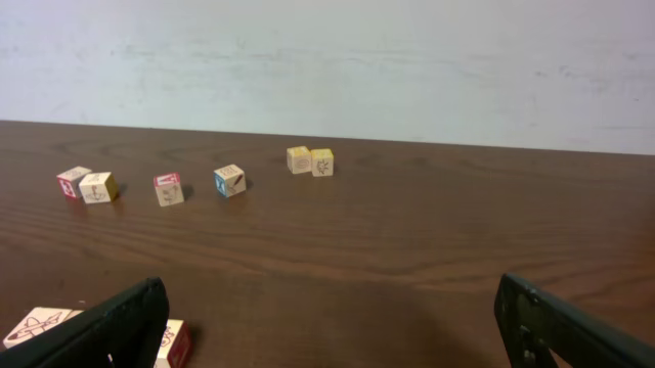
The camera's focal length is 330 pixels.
If a detector's box for the blue-faced cube @ [228, 175] landed squarely on the red-faced cube @ [69, 179], is the box displaced to the right or left of where it belongs?
(1) right
(2) left
2
If someone pokes the left side of the blue-faced cube @ [228, 175] from the camera's perspective, does it slide closer or farther with respect to the red-faced cube @ [69, 179]?
(1) closer
(2) farther
2
